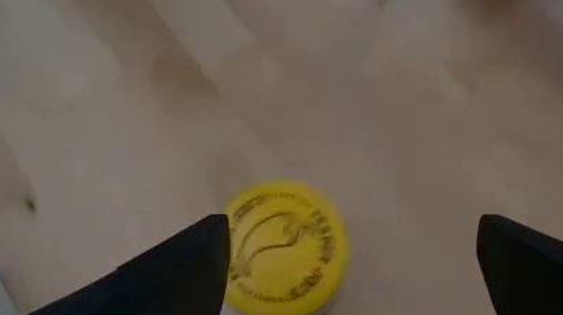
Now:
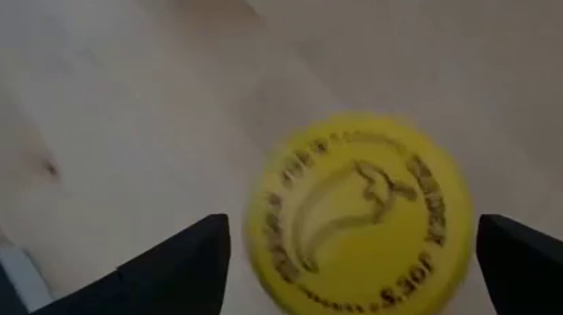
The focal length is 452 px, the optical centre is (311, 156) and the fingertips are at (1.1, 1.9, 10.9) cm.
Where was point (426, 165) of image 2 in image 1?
[324, 215]
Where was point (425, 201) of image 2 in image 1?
[321, 238]
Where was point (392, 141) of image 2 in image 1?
[303, 200]
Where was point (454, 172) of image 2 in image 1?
[340, 221]
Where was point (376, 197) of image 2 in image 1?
[291, 233]
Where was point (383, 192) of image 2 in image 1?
[295, 231]
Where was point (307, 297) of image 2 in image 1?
[243, 291]
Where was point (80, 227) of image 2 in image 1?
[52, 253]
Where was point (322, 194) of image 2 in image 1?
[258, 229]
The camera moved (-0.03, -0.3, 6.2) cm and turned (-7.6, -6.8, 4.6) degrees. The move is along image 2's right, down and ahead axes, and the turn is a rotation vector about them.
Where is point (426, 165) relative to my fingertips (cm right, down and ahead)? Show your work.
Same point in image 1: (324, 215)
Lens distortion: small
Without the rotation = (324, 215) rotated by (7.6, 6.8, -4.6) degrees = (380, 152)
Parallax in x = 380 - 426 = -46 px
Pixels from centre = 380 - 311 = 69 px
Depth = (focal length * move right - pixels from centre * move ahead) / parallax = (452 * (-0.03) - 69 * 6.2) / (-46) = (-13.56 - 427.8) / (-46) = -441.36 / (-46) = 9.6 cm
Right of the camera = (x - centre x) * depth / focal length = (426 - 311) * 9.6 / 452 = 2.4 cm
Down from the camera = (y - centre y) * depth / focal length = (165 - 156) * 9.6 / 452 = 0.2 cm
Offset = (right, down, depth) - fingertips = (2.4, 0.2, 9.6) - (1.1, 1.9, 10.9) = (1.3, -1.7, -1.3) cm
Would closing now pinch that exact spot? no
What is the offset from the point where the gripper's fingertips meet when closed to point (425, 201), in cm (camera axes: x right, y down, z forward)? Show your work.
Same point in image 1: (321, 238)
Lens distortion: small
Without the rotation = (321, 238) rotated by (7.6, 6.8, -4.6) degrees = (379, 174)
Parallax in x = 379 - 425 = -46 px
Pixels from centre = 379 - 311 = 68 px
Depth = (focal length * move right - pixels from centre * move ahead) / parallax = (452 * (-0.03) - 68 * 6.2) / (-46) = (-13.56 - 421.6) / (-46) = -435.16 / (-46) = 9.5 cm
Right of the camera = (x - centre x) * depth / focal length = (425 - 311) * 9.5 / 452 = 2.4 cm
Down from the camera = (y - centre y) * depth / focal length = (201 - 156) * 9.5 / 452 = 0.9 cm
Offset = (right, down, depth) - fingertips = (2.4, 0.9, 9.5) - (1.1, 1.9, 10.9) = (1.3, -1.0, -1.4) cm
Would closing now pinch that exact spot? maybe
